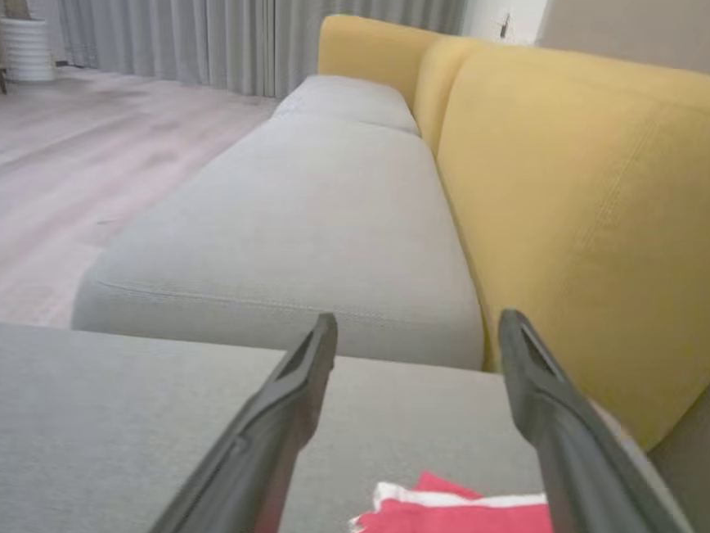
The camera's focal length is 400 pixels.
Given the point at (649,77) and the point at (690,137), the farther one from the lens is the point at (649,77).
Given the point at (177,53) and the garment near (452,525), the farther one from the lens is the point at (177,53).
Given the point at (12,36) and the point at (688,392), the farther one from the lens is the point at (12,36).
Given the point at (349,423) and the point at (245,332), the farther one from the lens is the point at (245,332).
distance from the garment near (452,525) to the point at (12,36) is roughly 135.5 inches
